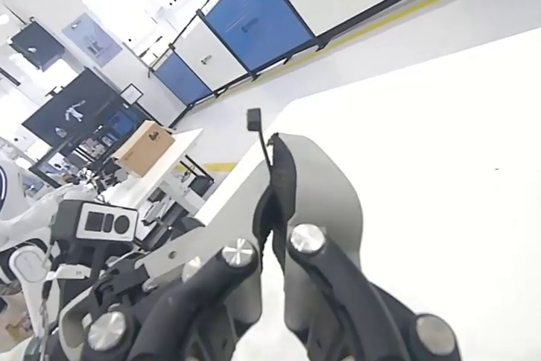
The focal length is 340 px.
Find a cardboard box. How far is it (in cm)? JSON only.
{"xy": [150, 142], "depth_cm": 168.6}
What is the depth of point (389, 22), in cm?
230.5
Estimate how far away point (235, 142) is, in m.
2.774
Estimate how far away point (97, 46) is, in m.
3.620
